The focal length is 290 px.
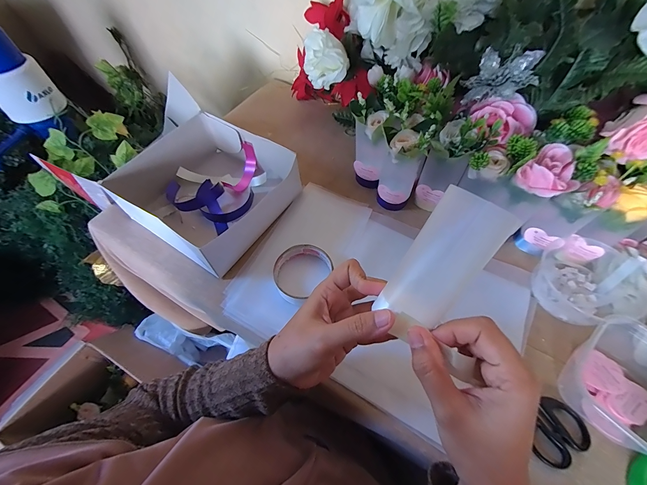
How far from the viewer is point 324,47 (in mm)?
406

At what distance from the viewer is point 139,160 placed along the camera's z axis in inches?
17.31

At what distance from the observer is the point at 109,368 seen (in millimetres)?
746

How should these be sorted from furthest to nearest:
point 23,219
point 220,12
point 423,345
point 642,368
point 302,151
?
point 23,219 > point 220,12 > point 302,151 > point 642,368 > point 423,345

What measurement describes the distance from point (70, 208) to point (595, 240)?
101.6 centimetres

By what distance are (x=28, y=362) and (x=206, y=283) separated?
36.77 inches

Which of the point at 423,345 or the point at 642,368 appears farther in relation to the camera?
the point at 642,368

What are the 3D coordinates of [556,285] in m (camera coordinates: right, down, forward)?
(0.320, 0.058, 0.401)

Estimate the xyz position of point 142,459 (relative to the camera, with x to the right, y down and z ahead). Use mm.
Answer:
(-135, 162, 217)

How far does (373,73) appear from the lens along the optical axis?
43.9 cm

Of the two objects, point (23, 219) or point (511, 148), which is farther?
point (23, 219)

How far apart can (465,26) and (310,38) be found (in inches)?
8.38

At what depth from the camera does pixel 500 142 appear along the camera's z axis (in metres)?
0.39

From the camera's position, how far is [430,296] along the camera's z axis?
0.689 feet

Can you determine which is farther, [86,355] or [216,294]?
[86,355]

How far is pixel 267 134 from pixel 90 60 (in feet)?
3.92

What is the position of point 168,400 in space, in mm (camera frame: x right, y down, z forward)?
(-167, 170, 315)

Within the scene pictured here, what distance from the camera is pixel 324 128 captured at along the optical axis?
59.1 centimetres

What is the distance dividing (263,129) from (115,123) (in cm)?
32.9

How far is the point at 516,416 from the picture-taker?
0.17 m

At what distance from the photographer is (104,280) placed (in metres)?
0.77

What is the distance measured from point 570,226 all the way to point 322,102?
500mm

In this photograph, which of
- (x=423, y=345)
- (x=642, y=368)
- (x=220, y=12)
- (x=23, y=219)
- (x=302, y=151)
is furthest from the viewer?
(x=23, y=219)
